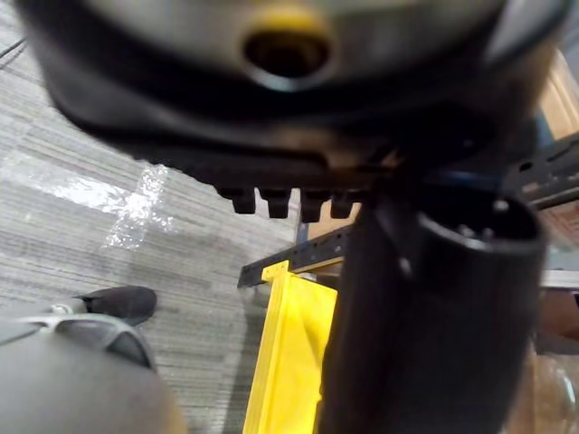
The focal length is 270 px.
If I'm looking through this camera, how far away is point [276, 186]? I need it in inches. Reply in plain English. 2.8 inches.
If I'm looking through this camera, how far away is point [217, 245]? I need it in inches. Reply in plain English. 24.8 inches.
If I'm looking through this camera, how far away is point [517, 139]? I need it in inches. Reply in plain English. 2.5 inches.
